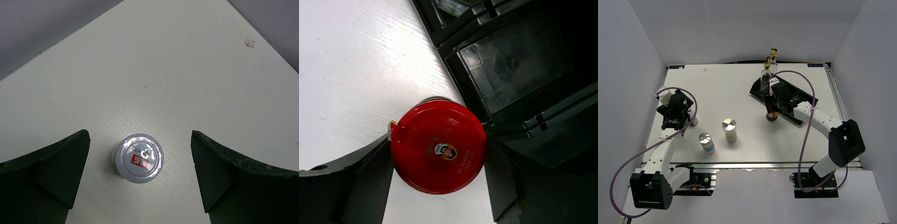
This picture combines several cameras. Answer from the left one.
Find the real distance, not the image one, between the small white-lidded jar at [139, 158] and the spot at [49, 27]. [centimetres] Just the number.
29.1
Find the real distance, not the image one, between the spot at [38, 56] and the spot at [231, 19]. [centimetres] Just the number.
45.0
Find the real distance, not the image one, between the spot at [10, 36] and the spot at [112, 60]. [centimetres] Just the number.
16.6
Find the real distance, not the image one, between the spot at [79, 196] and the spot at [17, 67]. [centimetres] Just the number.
24.0
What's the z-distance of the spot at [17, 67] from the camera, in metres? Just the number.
0.310
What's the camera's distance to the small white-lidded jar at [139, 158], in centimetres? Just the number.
22.5
